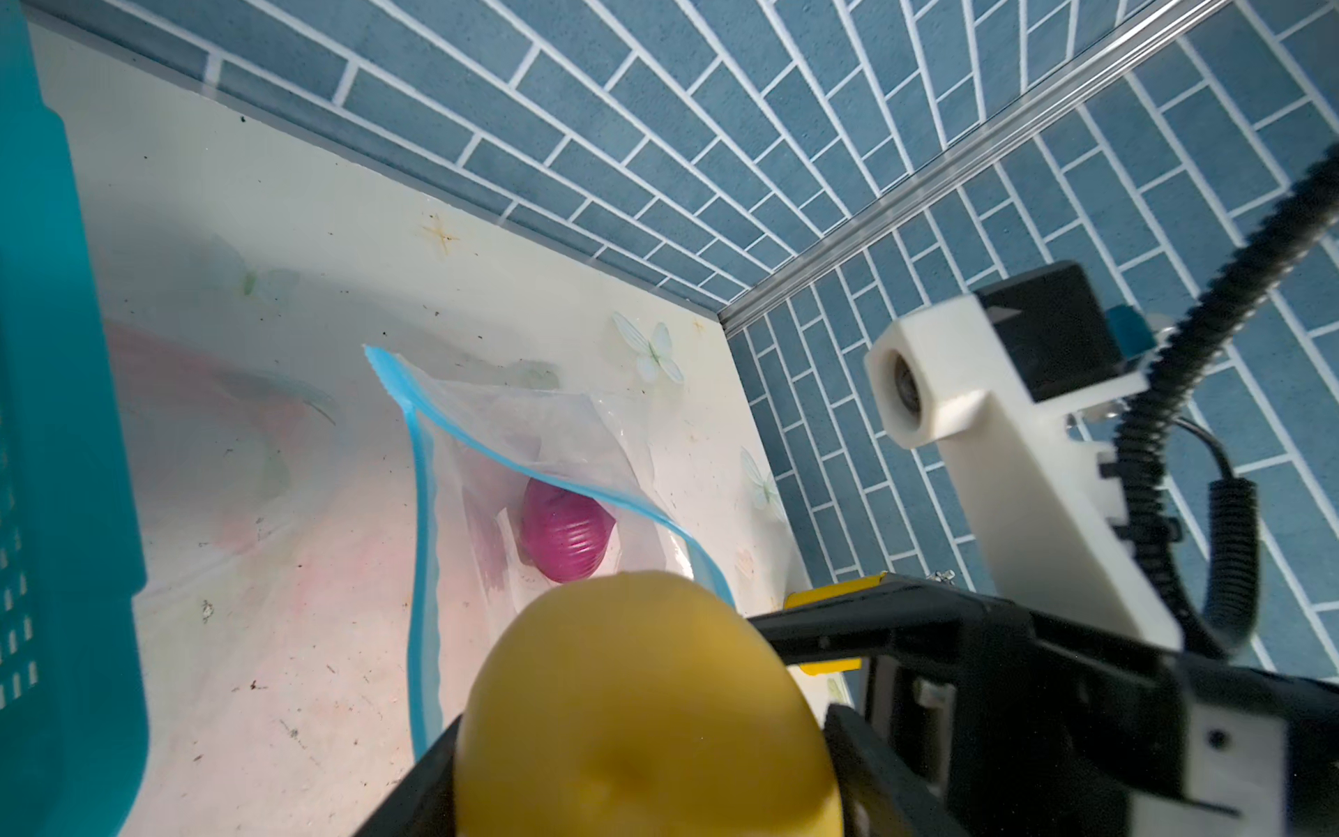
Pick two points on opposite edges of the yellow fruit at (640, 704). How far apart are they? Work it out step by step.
Actual size ≈ 5.6 cm
Edges: (467, 704), (806, 704)
Apparent size = 806 − 467 = 339 px
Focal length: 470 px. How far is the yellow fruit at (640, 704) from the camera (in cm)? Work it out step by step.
Depth = focal length × actual size ÷ apparent size = 470 × 5.6 ÷ 339 = 7.8 cm
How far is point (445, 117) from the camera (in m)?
0.362
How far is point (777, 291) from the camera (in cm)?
73.5
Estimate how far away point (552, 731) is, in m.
0.068
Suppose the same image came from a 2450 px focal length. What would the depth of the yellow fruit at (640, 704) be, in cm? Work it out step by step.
Depth = focal length × actual size ÷ apparent size = 2450 × 5.6 ÷ 339 = 40.5 cm
